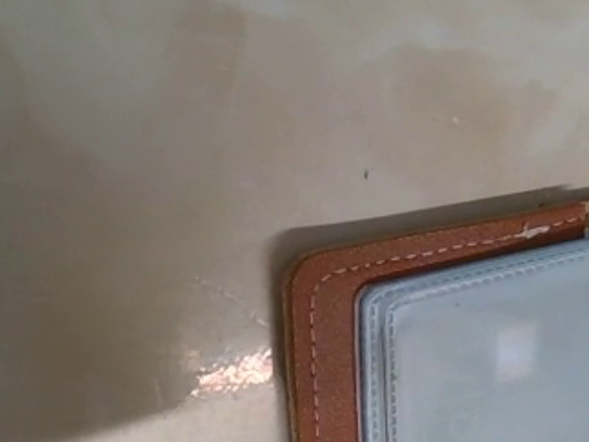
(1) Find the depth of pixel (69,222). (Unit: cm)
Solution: 9.9
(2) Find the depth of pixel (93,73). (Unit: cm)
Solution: 9.6
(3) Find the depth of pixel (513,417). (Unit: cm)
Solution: 12.7
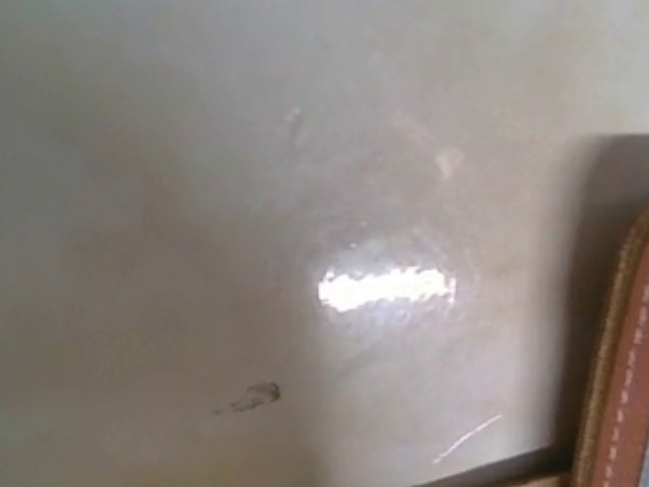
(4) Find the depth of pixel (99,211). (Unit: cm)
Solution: 6.9
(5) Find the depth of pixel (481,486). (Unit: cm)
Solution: 10.4
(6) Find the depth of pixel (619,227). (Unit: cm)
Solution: 9.5
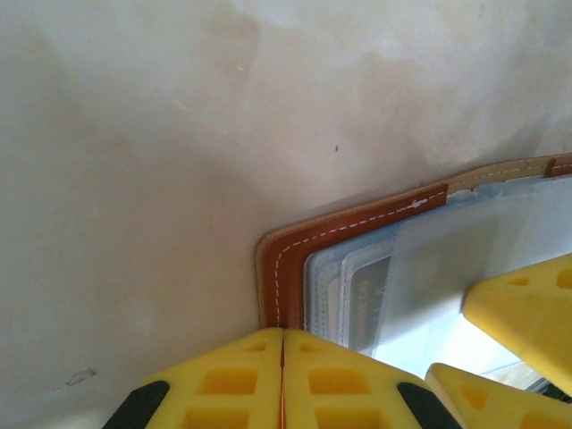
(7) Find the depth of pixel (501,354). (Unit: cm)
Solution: 15.5
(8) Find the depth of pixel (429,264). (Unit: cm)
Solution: 10.0
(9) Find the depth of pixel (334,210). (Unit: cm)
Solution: 8.6
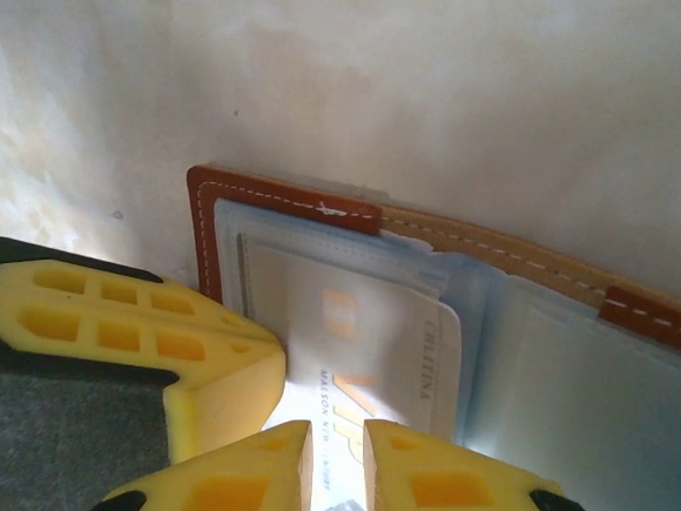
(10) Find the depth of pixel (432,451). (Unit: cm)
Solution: 7.4
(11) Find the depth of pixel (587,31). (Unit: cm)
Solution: 6.6
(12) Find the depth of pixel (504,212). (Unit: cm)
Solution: 8.2
